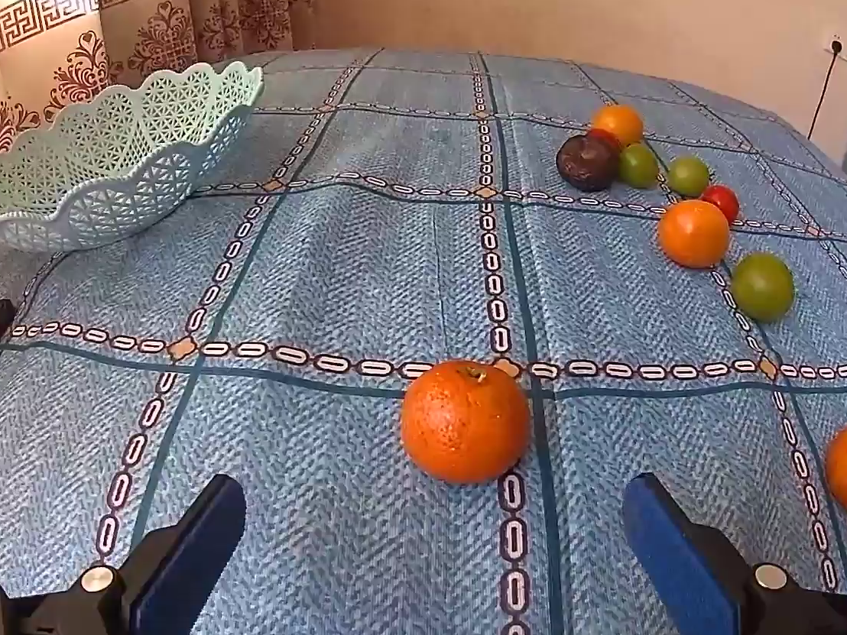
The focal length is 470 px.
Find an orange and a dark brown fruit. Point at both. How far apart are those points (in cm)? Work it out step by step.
Orange: pixel (462, 411), depth ≈ 12.5 cm
Dark brown fruit: pixel (585, 159), depth ≈ 25.9 cm
Gap across the image ≈ 15.7 cm
Depth gap = 25.9 - 12.5 = 13.4 cm
Distance = sqrt(gap across the image^2 + depth gap^2) = sqrt(15.7^2 + 13.4^2) = 20.6 cm
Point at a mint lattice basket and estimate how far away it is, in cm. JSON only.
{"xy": [118, 159], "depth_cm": 27.6}
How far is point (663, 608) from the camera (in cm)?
11.1
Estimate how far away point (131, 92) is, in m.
0.28
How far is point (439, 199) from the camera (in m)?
0.25
